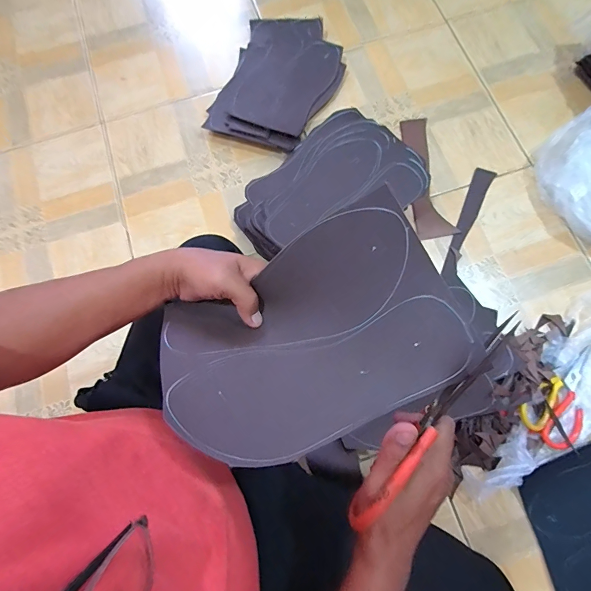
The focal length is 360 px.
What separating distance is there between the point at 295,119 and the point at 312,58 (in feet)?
0.50

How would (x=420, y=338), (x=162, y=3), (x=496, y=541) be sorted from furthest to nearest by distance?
1. (x=162, y=3)
2. (x=496, y=541)
3. (x=420, y=338)

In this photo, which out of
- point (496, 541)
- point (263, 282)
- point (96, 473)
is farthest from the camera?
point (496, 541)

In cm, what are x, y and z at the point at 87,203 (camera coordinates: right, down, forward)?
(-41.6, -18.4, 73.1)

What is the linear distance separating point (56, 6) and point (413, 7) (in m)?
0.81

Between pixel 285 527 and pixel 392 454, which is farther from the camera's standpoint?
pixel 285 527

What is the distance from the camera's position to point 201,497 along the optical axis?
320 millimetres

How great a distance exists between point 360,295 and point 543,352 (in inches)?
18.08

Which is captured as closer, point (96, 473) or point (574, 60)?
point (96, 473)

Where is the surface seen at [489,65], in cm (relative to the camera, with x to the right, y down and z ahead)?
(42.1, -49.8, 77.7)

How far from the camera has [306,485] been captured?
44.2 centimetres

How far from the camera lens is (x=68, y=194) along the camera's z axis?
736 mm

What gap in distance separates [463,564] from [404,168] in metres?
0.58

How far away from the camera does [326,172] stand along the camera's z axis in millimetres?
630

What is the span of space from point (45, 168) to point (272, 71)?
51.2 centimetres

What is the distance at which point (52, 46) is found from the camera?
84.7 centimetres

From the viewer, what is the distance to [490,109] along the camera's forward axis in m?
0.75

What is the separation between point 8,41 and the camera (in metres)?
0.84

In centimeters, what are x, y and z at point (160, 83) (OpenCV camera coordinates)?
(-29.3, -46.0, 79.2)

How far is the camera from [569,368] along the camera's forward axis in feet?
1.94

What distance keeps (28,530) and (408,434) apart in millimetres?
242

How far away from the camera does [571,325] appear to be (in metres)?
0.62

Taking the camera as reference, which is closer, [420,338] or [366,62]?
[420,338]
